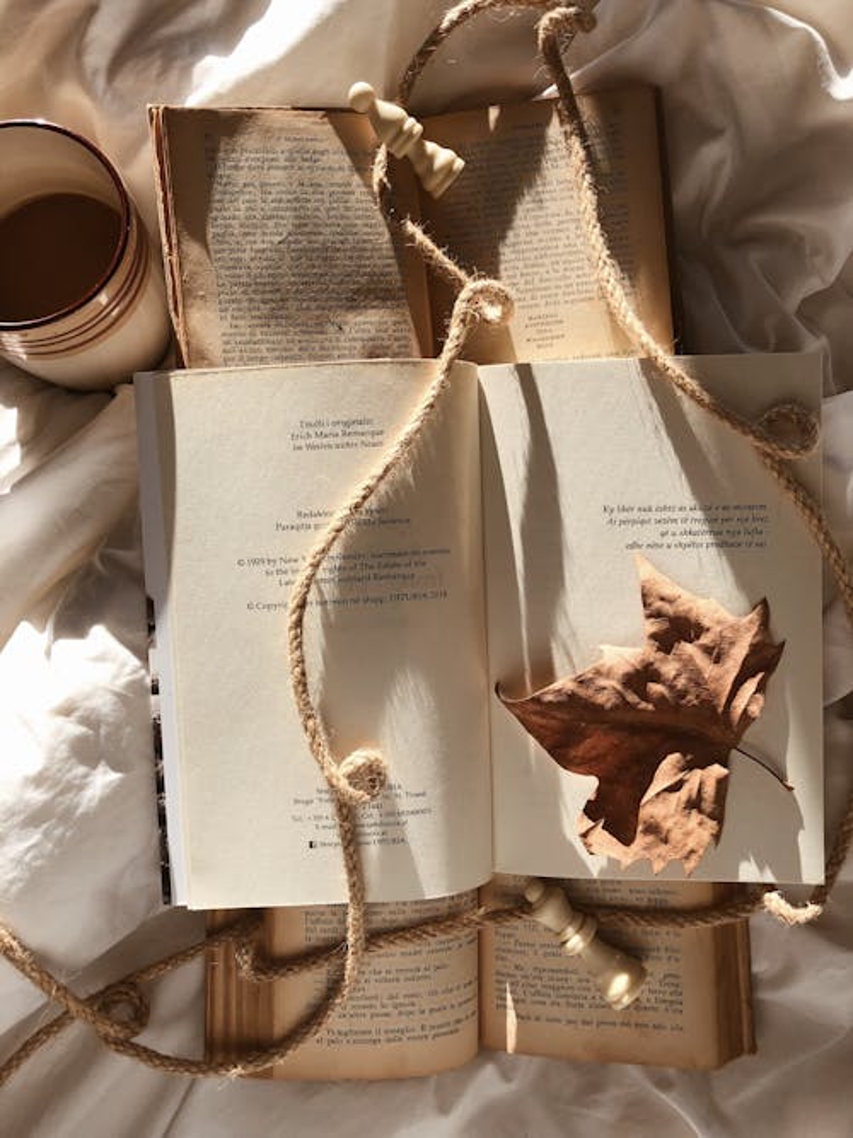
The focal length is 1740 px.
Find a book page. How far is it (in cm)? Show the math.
Pixel: (357, 627)
Endpoints: (295, 371), (342, 898)
Span in the image = √((342 − 295)² + (898 − 371)²) = 529 px
Physical span ≈ 20.3 cm
Depth = focal length × physical span ÷ span in the image = 1740 × 20.3 ÷ 529 = 66.8 cm
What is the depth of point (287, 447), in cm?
66.1
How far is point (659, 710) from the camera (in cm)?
65.7
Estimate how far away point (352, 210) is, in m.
0.679
